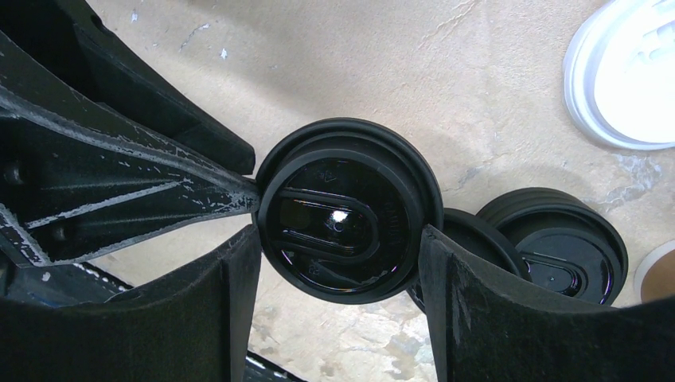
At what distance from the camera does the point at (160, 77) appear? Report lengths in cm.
Close to 14.0 cm.
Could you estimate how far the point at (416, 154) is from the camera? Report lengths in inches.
It's 5.6 in away.
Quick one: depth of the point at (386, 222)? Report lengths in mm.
Estimated at 142 mm.
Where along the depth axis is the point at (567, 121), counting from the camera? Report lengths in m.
Close to 0.211 m.
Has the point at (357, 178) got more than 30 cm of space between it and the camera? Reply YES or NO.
NO
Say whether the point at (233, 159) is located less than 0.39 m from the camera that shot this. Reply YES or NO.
YES
